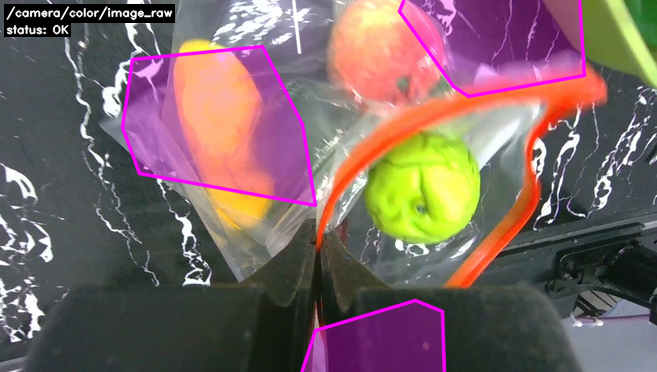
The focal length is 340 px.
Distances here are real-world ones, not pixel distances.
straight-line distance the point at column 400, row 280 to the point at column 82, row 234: 29.6 centimeters
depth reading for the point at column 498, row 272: 39.4 centimeters
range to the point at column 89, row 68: 22.0 centimeters
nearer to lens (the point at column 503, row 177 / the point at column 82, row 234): the point at column 82, row 234
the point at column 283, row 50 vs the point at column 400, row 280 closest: the point at column 283, row 50
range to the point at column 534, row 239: 38.6 centimeters
